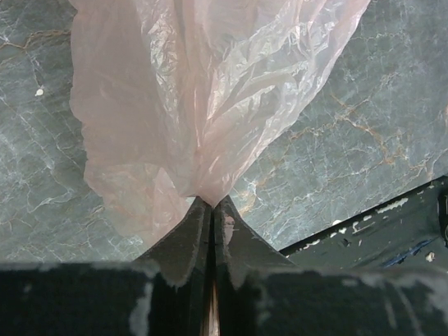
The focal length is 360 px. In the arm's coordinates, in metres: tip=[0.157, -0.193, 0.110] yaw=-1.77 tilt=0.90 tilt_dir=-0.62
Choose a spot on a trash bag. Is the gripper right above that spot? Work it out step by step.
Trash bag: pixel (210, 34)
Spot straight below the gripper: (145, 172)
Gap right in the picture ≈ -0.005 m (measured in the arm's xy plane; from this camera angle, the point appears right of the landing spot)
Gap up in the picture ≈ 0.064 m
Picture right, in the arm's axes = (cos(yaw), sin(yaw)) = (cos(-1.77), sin(-1.77)) = (-0.198, -0.980)
Picture up, in the arm's axes = (-sin(yaw), cos(yaw)) = (0.980, -0.198)
Move = gap right × picture right + gap up × picture up = -0.005 × (-0.198, -0.980) + 0.064 × (0.980, -0.198) = (0.064, -0.008) m
Target = tip + move = (0.157, -0.193) + (0.064, -0.008) = (0.221, -0.201) m
Length of the move = √(0.064² + (-0.008)²) = 0.064 m
Lined up (within 0.02 m)? 0.064 ≥ 0.02, so no
